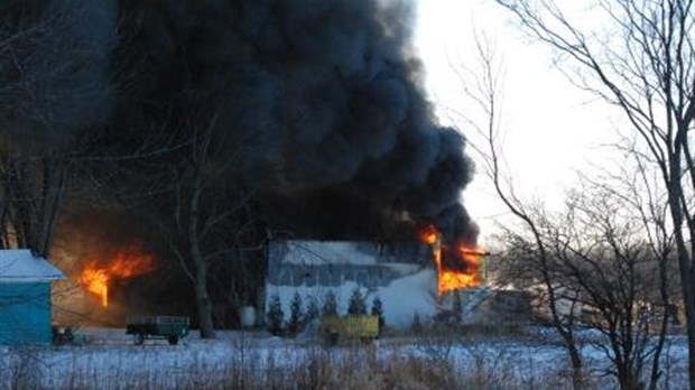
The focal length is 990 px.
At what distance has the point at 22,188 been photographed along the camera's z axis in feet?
48.0

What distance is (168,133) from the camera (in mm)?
41062

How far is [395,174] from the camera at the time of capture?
48.6 meters

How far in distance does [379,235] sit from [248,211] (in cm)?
662

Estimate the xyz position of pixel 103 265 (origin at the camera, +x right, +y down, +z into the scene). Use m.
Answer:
(-11.09, 3.19, 45.12)

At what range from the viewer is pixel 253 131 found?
139ft

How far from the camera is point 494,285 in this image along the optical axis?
1542 cm

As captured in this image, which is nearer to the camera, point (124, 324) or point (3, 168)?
point (3, 168)

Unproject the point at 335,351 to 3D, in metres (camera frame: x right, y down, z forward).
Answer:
(-0.20, 2.65, 16.78)

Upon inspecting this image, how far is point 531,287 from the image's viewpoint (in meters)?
14.3

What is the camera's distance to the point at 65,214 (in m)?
42.8

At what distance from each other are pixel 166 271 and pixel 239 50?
11032 millimetres

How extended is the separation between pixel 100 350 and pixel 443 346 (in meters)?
12.2

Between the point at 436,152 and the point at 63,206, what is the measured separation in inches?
766

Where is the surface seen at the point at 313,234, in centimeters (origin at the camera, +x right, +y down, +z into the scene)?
(-165, 192, 4781)

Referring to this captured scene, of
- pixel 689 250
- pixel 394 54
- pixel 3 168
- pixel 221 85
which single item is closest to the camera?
pixel 689 250

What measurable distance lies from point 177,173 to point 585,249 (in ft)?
95.1

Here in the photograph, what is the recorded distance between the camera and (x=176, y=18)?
41.8 metres

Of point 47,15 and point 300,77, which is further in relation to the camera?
point 300,77

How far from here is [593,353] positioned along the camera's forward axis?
14.8 meters

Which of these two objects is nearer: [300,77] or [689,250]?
[689,250]

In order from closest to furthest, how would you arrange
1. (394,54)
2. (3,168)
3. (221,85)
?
(3,168)
(221,85)
(394,54)

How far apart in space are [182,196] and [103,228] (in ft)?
15.3
